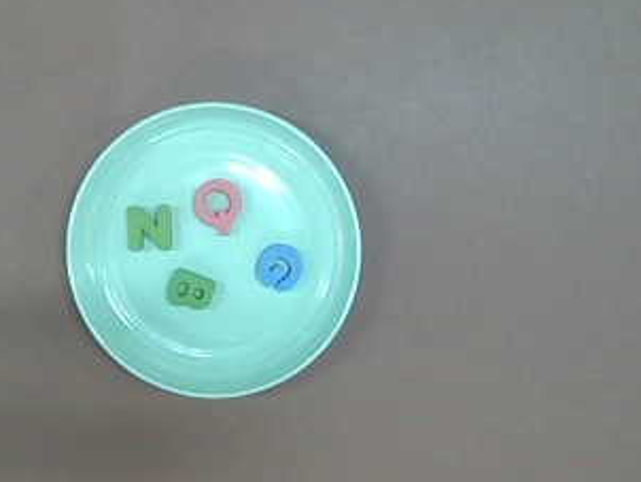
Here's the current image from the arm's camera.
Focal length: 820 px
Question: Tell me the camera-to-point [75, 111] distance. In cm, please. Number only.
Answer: 56.3

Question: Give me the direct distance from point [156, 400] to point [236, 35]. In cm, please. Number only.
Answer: 26.0

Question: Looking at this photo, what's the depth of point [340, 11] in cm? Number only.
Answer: 57.3

